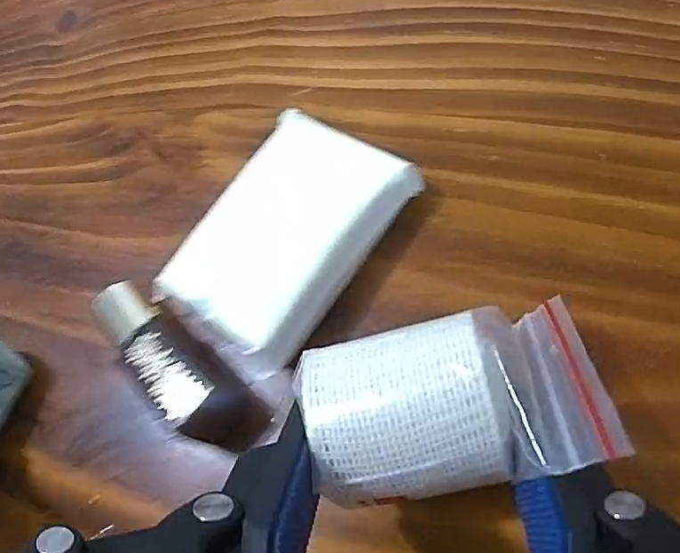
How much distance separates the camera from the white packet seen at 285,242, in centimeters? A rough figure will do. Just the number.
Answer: 16
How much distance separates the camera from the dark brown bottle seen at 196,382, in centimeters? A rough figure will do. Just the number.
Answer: 14
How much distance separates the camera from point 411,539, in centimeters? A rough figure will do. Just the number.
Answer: 13
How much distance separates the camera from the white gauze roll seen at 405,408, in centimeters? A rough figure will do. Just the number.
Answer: 10
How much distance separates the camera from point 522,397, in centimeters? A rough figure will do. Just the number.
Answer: 10
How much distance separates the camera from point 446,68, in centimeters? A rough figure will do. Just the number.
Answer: 19
